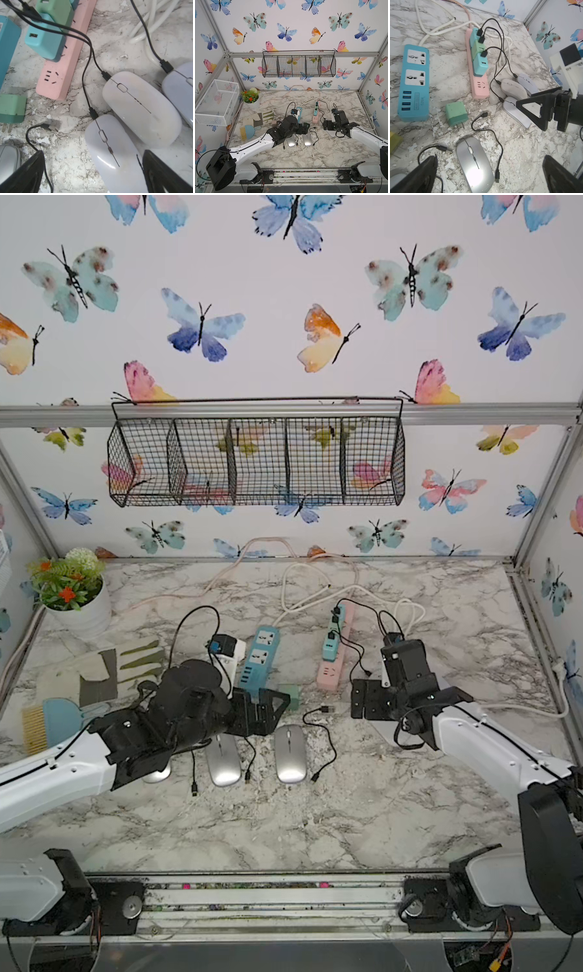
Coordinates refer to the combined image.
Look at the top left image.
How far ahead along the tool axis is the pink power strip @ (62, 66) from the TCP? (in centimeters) 10 cm ahead.
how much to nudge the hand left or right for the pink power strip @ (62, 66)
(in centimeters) It's 4 cm left.
